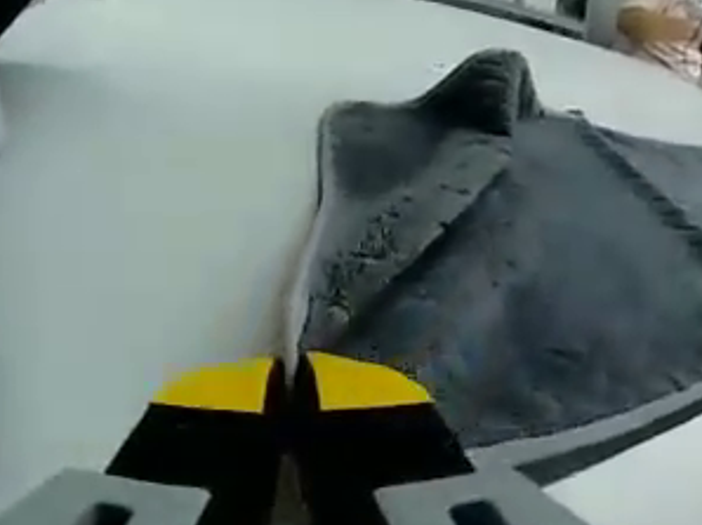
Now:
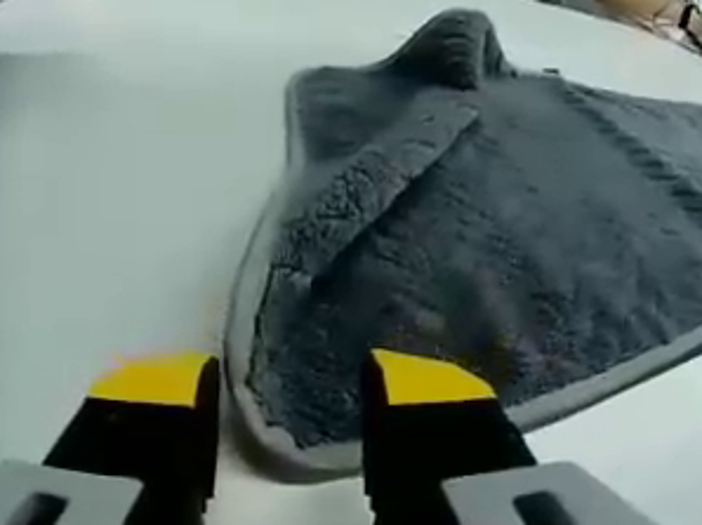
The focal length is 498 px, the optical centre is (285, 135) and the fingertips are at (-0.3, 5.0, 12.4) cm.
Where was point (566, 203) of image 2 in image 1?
[590, 250]
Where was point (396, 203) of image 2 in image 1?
[431, 246]
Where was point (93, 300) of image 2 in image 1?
[122, 330]
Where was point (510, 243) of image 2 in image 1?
[536, 289]
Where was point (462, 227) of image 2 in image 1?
[493, 271]
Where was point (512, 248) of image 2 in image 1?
[538, 293]
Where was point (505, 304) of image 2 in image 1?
[530, 349]
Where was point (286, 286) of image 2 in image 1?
[325, 318]
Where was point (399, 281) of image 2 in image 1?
[432, 322]
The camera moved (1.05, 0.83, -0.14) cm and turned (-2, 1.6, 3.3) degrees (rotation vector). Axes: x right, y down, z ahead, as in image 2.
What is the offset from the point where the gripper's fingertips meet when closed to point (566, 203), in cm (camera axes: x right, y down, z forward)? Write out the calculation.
Same point in image 1: (590, 250)
Lens distortion: too large to triangulate
Depth ≈ 24.0 cm
Right of the camera ≈ 15.4 cm
Down from the camera ≈ 3.7 cm
From the fingertips = (right, down, depth) − fingertips = (15.4, 3.7, 24.0) − (-0.3, 5.0, 12.4) = (15.7, -1.3, 11.6) cm
Would the fingertips close on that exact spot? no
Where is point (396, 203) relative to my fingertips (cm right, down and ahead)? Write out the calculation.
Same point in image 1: (431, 246)
Lens distortion: too large to triangulate
Depth ≈ 22.2 cm
Right of the camera ≈ 5.1 cm
Down from the camera ≈ 3.1 cm
From the fingertips = (right, down, depth) − fingertips = (5.1, 3.1, 22.2) − (-0.3, 5.0, 12.4) = (5.4, -1.9, 9.8) cm
Would the fingertips close on that exact spot? no
